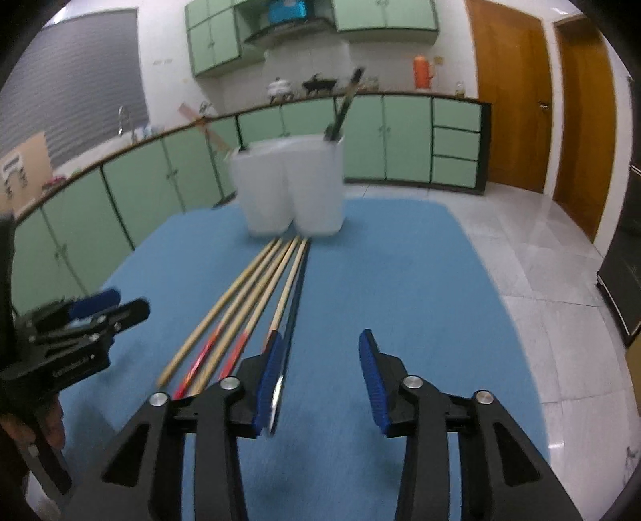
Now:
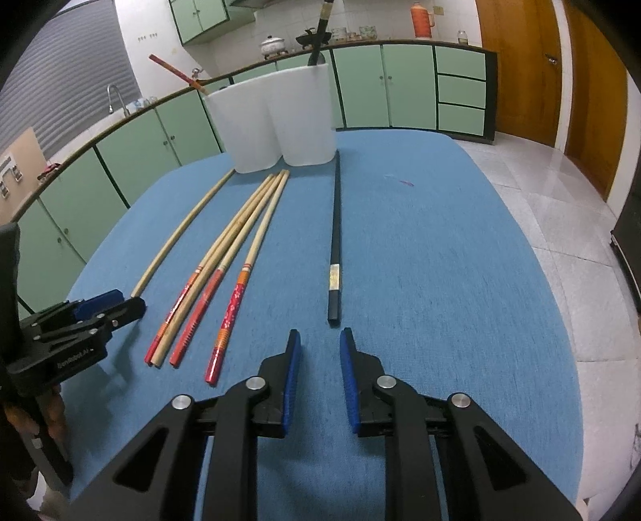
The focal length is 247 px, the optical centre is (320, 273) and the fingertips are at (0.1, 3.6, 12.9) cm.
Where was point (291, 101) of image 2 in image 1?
[308, 174]
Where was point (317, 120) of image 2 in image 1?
[331, 194]
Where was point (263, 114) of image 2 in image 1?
[280, 182]
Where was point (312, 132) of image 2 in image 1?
[324, 204]
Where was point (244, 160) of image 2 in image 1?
[259, 222]
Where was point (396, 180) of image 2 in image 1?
[399, 255]
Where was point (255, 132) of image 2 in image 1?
[271, 198]
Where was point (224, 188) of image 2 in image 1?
[237, 247]
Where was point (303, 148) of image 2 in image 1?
[315, 217]
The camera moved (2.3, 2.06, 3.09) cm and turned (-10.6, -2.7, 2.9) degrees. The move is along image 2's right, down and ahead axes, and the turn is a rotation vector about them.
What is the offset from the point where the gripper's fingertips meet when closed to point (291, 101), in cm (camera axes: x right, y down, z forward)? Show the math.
Match in image 1: (308, 174)
Lens distortion: too large to triangulate
Depth by eye ≈ 21.5 cm
Right of the camera ≈ -3.1 cm
Down from the camera ≈ -18.3 cm
Offset = (right, down, depth) - fingertips = (-3.1, -18.3, 21.5) - (0.1, 3.6, 12.9) = (-3.2, -21.9, 8.6) cm
Would the fingertips close on that exact spot? no
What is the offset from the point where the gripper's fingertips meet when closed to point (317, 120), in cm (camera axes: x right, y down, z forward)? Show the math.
Match in image 1: (331, 194)
Lens distortion: significant, but it mostly cancels in the depth
Corrected for the turn = (331, 194) rotated by (10.6, 2.7, -2.9) degrees = (339, 139)
Shift in x = 339 - 317 = 22 px
Pixels from centre = 339 - 320 = 19 px
Depth = (focal length × move right - pixels from centre × move ahead) / shift = (247 × 2.3 - 19 × 3.09) / 22 = (568.1 - 58.71) / 22 = 509.39 / 22 = 23.2 cm
Right of the camera ≈ -0.3 cm
Down from the camera ≈ -16.7 cm
Offset = (right, down, depth) - fingertips = (-0.3, -16.7, 23.2) - (0.1, 3.6, 12.9) = (-0.4, -20.3, 10.3) cm
Would the fingertips close on that exact spot? no
